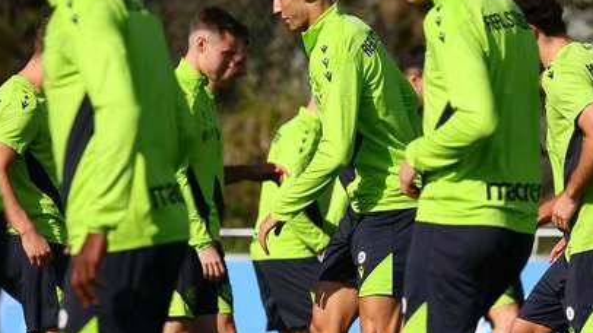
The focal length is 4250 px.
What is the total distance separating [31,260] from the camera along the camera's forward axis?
1995cm

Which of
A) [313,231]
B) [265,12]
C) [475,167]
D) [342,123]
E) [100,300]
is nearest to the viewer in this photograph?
[100,300]

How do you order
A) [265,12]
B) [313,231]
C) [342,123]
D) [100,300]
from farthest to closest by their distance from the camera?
[265,12], [313,231], [342,123], [100,300]

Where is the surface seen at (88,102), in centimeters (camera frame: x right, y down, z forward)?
(-61, -19, 1245)

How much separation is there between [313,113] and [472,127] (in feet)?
39.9

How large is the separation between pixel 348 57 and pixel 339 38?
0.19 metres

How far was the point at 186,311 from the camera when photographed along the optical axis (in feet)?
71.7

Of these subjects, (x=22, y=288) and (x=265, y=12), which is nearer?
(x=22, y=288)

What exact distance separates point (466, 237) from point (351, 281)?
6707 mm

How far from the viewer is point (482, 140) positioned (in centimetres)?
1440

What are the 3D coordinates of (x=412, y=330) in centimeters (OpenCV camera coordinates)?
(40, 56, 1458)

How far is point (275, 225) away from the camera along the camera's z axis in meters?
20.0

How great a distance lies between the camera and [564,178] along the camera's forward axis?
18.0 m

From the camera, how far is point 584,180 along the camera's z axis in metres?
16.7

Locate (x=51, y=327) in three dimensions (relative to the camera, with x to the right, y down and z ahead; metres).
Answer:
(-1.21, 0.80, 21.04)

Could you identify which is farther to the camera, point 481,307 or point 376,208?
point 376,208

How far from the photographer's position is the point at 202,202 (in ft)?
71.8

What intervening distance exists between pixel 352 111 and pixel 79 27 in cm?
657

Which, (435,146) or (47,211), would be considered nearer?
(435,146)

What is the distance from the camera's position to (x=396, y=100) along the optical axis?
63.6 feet

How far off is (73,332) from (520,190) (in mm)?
2844

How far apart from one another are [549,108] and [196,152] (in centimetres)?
439

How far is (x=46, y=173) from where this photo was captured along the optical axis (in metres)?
20.8
